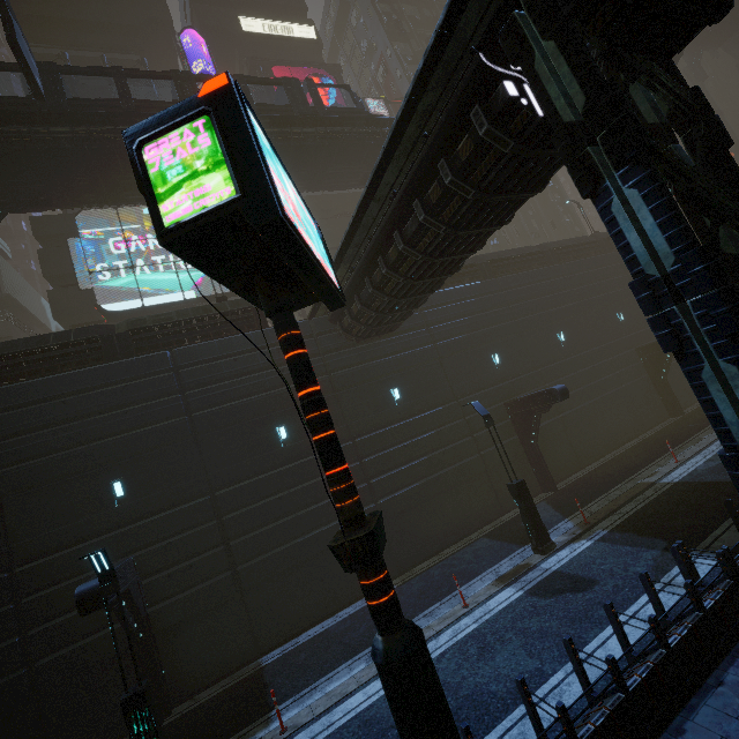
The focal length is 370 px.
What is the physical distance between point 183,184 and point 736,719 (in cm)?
1019

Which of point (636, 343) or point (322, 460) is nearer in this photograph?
point (322, 460)

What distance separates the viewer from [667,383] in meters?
23.7

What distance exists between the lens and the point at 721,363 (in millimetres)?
5410

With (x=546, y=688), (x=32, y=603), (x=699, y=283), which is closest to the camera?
(x=699, y=283)

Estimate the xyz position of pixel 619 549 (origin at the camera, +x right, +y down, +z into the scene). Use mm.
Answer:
(7611, 5467, 11250)

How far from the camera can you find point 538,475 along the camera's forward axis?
18844 millimetres

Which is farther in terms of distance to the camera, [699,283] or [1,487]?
[1,487]

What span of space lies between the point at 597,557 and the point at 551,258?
65.6ft

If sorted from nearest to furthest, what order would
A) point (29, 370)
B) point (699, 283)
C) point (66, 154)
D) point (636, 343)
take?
1. point (699, 283)
2. point (29, 370)
3. point (66, 154)
4. point (636, 343)

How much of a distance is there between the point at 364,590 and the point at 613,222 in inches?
265

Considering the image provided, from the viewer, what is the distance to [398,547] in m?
15.9

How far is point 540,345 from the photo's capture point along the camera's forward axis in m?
22.2

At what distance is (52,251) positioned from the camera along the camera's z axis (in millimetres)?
24328

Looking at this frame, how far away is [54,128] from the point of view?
54.7ft

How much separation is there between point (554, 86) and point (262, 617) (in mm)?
17243

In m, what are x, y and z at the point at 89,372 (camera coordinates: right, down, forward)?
(-10.41, 0.11, 13.74)

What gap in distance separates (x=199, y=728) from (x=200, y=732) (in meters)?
0.28

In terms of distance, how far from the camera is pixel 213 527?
1364 centimetres

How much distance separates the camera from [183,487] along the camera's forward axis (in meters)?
13.9

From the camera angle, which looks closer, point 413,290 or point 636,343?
point 413,290

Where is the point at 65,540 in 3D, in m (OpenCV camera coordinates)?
(-10.13, 5.71, 12.30)

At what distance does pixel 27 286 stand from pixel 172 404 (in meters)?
28.0
